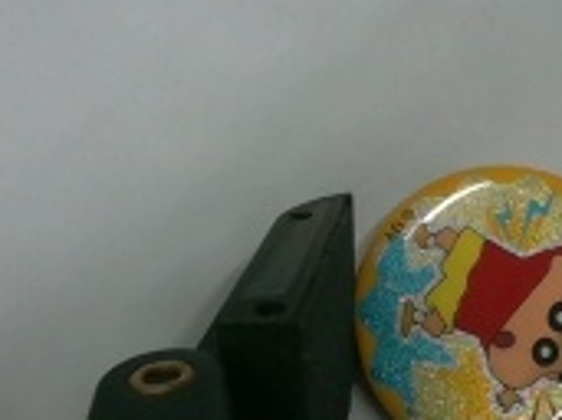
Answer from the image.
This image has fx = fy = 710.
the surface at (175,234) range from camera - 0.12m
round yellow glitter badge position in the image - (504,316)
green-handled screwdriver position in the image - green-handled screwdriver not found
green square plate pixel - not visible
